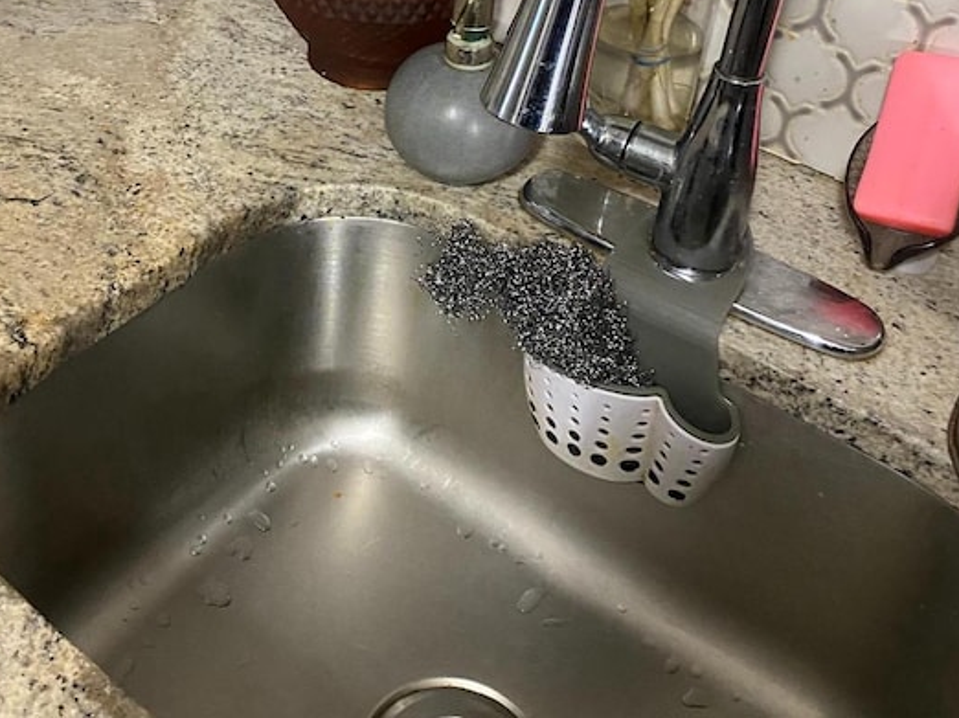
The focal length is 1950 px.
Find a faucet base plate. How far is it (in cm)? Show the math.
Position in the image: (763, 274)
Opposite edges: (528, 182), (880, 344)
Size in pixels = √((880 − 528)² + (344 − 182)²) = 387 px
Actual size ≈ 24.5 cm
Distance from the camera = focal length × actual size ÷ size in pixels = 1950 × 24.5 ÷ 387 = 123.4 cm
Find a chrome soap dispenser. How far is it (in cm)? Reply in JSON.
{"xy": [454, 101], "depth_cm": 127.3}
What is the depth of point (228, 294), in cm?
128.6
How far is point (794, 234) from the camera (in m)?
1.284
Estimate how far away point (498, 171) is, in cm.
130.4
